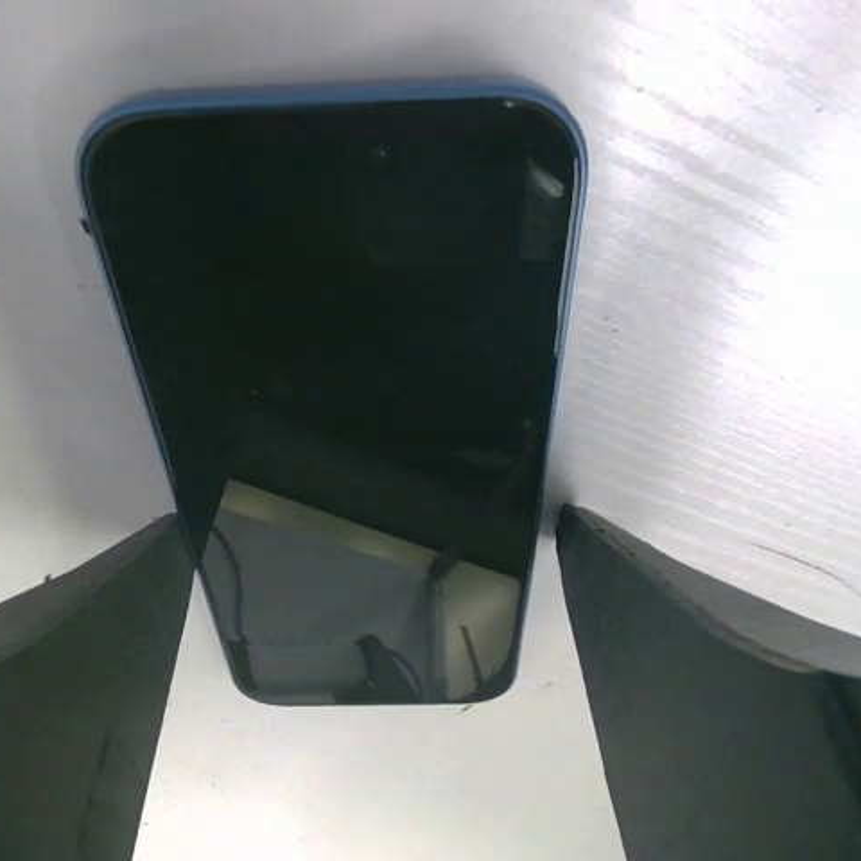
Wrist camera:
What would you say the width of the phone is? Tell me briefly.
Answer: To grasp the phone, the gripper must open about 7.1 cm.
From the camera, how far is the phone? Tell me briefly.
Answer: The range from the camera to the phone is 10.5 cm.
